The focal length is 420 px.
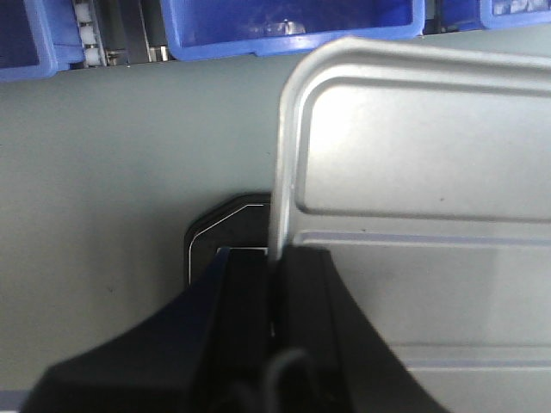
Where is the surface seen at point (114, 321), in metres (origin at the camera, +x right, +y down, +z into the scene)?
(-0.380, 0.340, 1.070)

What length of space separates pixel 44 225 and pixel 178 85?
476 millimetres

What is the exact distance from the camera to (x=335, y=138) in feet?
0.427

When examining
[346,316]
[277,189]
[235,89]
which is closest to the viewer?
[346,316]

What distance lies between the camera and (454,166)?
134 millimetres

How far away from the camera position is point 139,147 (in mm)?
906

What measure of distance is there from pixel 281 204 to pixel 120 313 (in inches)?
41.29

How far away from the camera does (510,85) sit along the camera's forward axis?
13.0 centimetres

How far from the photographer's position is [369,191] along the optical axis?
134 millimetres

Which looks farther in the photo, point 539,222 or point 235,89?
point 235,89

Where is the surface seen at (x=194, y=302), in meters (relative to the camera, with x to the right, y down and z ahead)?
(-0.015, 0.024, 0.088)

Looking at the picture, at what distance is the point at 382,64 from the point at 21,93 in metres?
1.033

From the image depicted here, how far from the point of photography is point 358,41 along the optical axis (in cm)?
11.7

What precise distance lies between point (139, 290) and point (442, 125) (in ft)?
3.277

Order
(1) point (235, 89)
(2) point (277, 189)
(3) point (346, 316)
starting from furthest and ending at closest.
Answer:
(1) point (235, 89) → (2) point (277, 189) → (3) point (346, 316)

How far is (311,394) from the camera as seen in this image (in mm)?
72

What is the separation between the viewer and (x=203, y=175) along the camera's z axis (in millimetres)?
938

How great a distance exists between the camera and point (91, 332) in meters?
1.074

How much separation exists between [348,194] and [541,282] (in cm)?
7.9

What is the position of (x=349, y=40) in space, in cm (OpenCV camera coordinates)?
(2.3, -4.1, 11.7)

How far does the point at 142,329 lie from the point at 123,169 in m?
0.889

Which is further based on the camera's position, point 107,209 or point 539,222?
point 107,209

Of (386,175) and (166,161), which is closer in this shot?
(386,175)
